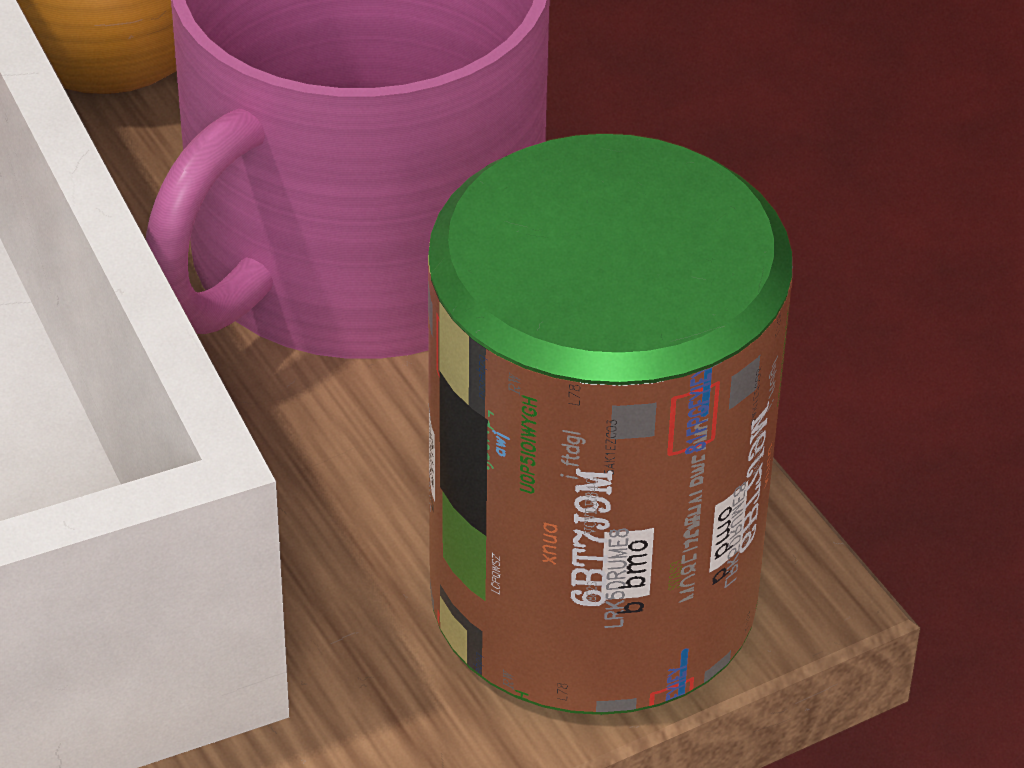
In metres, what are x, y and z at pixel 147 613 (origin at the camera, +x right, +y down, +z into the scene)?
(-0.075, 0.047, 0.632)

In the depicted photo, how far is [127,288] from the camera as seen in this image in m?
0.661

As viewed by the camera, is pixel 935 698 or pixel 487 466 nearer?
pixel 487 466

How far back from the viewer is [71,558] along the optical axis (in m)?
0.611

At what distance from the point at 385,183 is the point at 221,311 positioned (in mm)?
51

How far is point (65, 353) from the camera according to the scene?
739mm

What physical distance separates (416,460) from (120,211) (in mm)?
99

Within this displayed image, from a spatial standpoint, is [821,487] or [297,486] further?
[821,487]

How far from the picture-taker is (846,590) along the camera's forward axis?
27.68 inches

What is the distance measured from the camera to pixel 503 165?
0.638 metres

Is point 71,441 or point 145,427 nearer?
point 145,427

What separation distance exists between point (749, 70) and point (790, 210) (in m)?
0.141

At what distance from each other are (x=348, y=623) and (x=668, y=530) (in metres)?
0.095

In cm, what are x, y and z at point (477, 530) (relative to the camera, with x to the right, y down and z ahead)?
(-0.7, 3.1, 64.6)

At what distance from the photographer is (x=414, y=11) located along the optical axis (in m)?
0.786

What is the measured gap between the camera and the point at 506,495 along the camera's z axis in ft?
2.070

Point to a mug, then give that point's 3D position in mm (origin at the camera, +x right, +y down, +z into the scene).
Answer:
(334, 159), at (-41, -52, 710)

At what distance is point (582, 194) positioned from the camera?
2.074 ft
